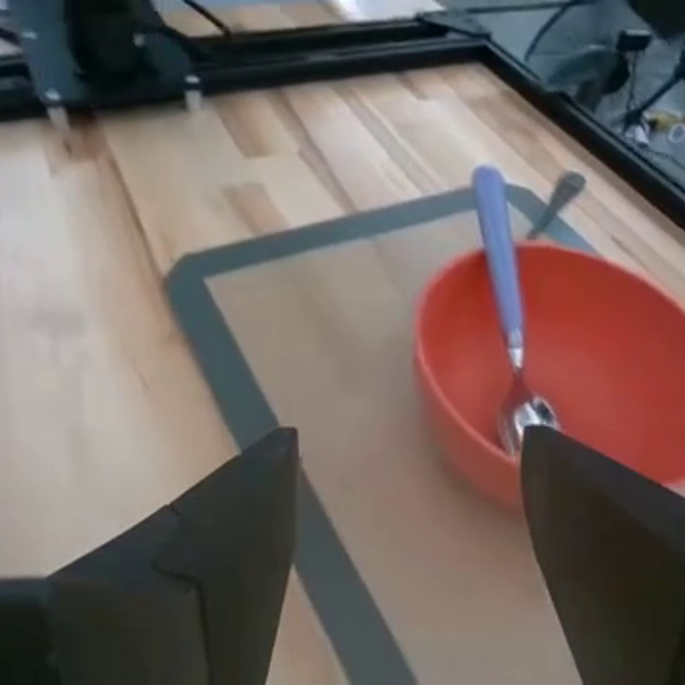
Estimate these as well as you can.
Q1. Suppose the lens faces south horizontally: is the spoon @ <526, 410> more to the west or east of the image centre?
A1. west

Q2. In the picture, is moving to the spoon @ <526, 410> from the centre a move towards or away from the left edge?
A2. away from

